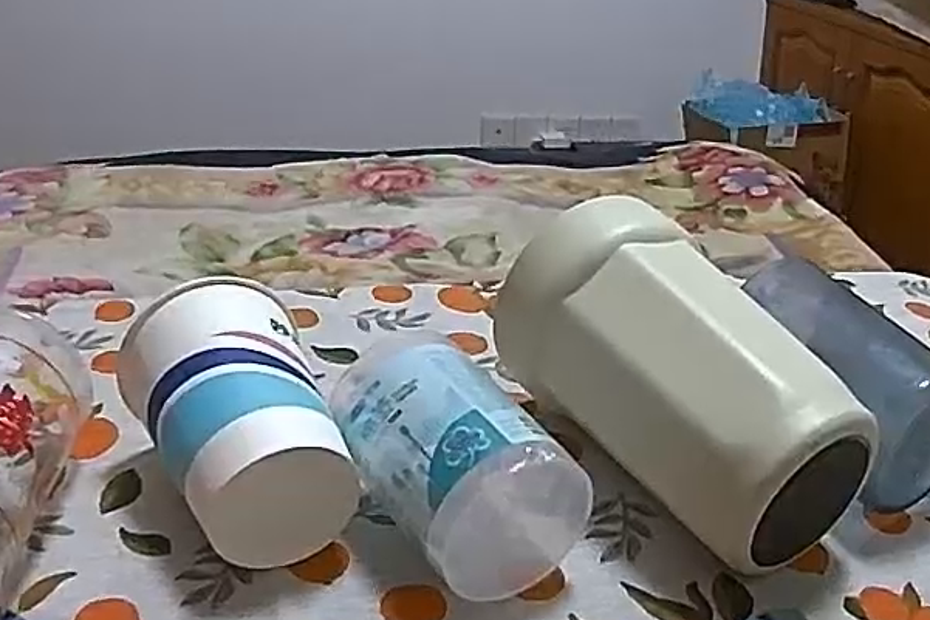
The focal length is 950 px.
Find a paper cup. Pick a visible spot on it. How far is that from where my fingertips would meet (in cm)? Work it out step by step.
Where the fingertips would meet: pixel (387, 606), depth ≈ 13.1 cm
Paper cup: pixel (220, 382), depth ≈ 29.7 cm
Ahead = object depth - fingertip depth = 29.7 - 13.1 = 16.6 cm
Right of the fingertips ≈ -5.3 cm
Down from the fingertips ≈ -2.7 cm
Total distance = √(ahead² + right² + down²) = √(16.6² + (-5.3)² + (-2.7)²) = 17.6 cm
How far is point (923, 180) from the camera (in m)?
1.702
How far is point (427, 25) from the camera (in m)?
2.153
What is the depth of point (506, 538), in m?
0.280
